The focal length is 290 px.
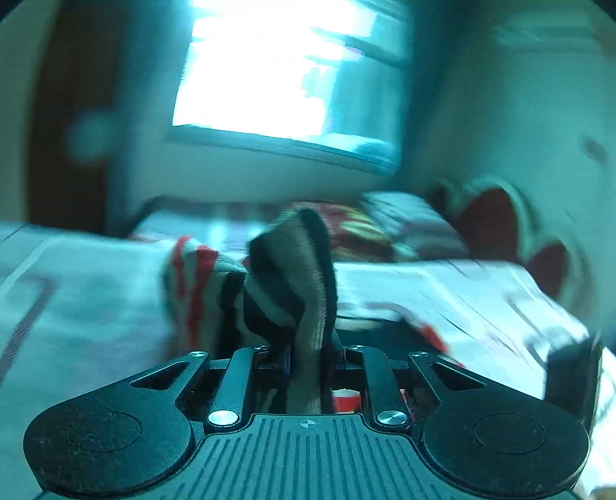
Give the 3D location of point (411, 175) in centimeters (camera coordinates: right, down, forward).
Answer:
(77.2, -69.3, 201.4)

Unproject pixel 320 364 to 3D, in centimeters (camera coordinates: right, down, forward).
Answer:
(0.4, 3.7, 10.6)

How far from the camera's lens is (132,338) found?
263 millimetres

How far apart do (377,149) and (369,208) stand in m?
0.541

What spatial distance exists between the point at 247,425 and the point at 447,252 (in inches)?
63.88

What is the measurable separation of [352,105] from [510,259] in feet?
4.969

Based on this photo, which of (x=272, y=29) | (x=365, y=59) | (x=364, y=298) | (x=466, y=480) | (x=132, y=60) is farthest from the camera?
(x=365, y=59)

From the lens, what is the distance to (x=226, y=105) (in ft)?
5.555

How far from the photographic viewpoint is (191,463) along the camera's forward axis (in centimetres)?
4.6

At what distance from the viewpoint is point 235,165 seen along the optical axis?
172.9cm

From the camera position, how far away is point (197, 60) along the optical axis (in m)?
1.457

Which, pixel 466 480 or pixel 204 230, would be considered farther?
pixel 204 230

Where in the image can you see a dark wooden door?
[69, 115]

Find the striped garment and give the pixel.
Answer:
(296, 268)

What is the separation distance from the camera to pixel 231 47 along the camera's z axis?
1500 millimetres

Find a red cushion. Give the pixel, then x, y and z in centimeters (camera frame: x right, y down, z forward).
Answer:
[492, 227], at (114.0, -24.8, 151.9)

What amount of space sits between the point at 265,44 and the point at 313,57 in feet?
1.189

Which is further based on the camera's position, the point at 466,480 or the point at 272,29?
the point at 272,29

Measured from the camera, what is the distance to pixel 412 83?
5.576ft

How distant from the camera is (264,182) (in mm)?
1827
